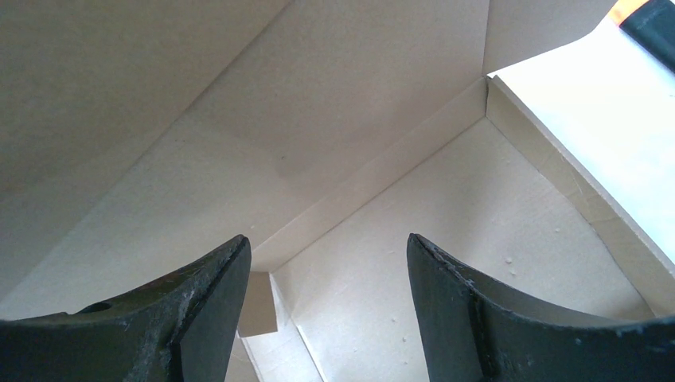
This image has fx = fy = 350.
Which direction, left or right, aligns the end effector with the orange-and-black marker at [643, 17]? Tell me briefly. The orange-and-black marker at [643, 17]? right.
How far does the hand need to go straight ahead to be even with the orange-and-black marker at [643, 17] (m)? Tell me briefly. 0.153 metres along the approach axis.
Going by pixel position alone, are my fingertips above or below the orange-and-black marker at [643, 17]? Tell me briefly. In the picture, the fingertips are below the orange-and-black marker at [643, 17].
